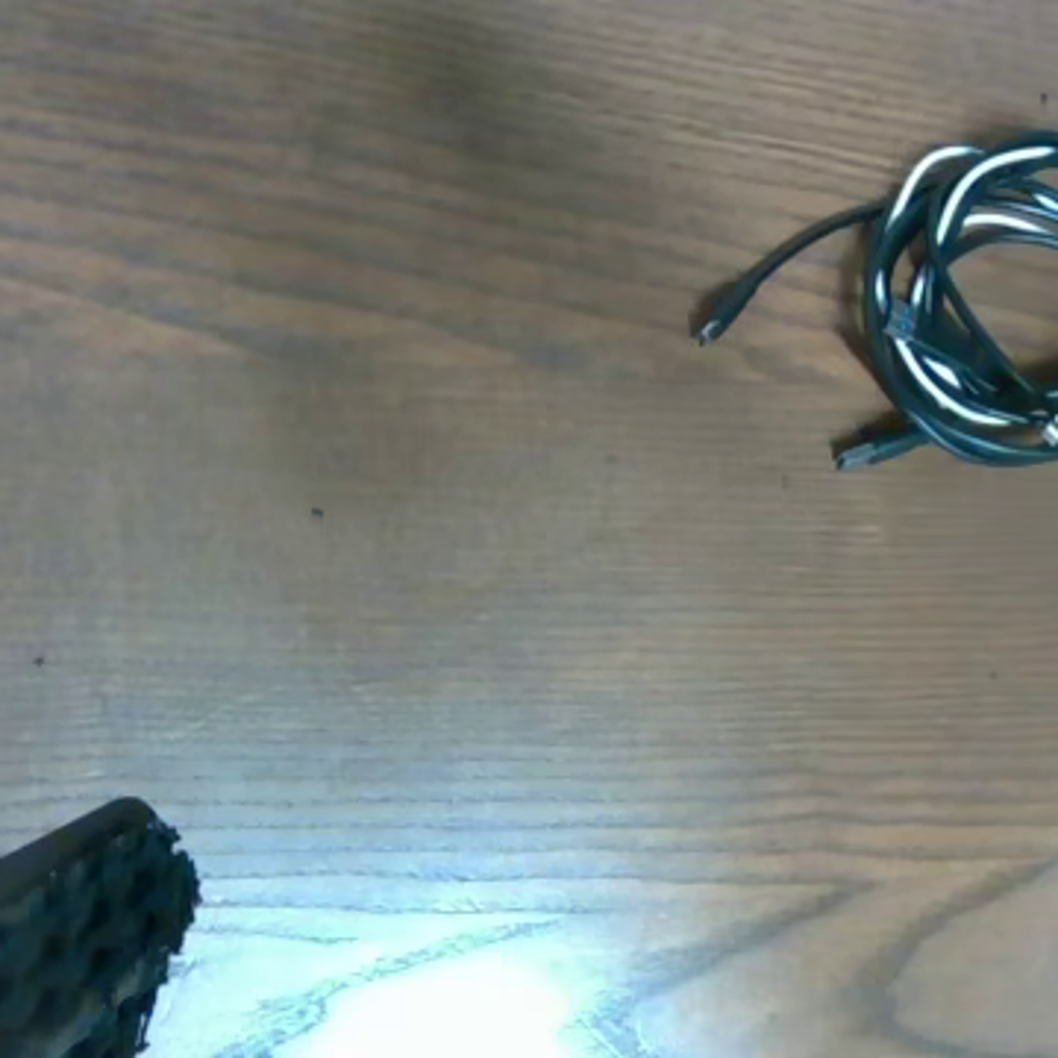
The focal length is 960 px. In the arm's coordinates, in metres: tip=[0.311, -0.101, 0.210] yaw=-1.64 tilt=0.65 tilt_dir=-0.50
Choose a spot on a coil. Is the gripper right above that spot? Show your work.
Coil: at (912, 295)
Where the gripper would land: (432, 718)
Offset right in the image ≈ 0.158 m
Offset up in the image ≈ 0.148 m
Image right, in the arm's axes = (cos(yaw), sin(yaw)) = (cos(-1.64), sin(-1.64)) = (-0.069, -0.998)
Image up, in the arm's axes = (-sin(yaw), cos(yaw)) = (0.998, -0.069)
Move = offset right * image right + offset up * image up = 0.158 * (-0.069, -0.998) + 0.148 * (0.998, -0.069) = (0.137, -0.168) m
New position = tip + move = (0.311, -0.101) + (0.137, -0.168) = (0.448, -0.269) m
Distance to move = sqrt(0.137^2 + (-0.168)^2) = 0.217 m
Lined up (within 0.02 m)? 0.217 >= 0.02, so no
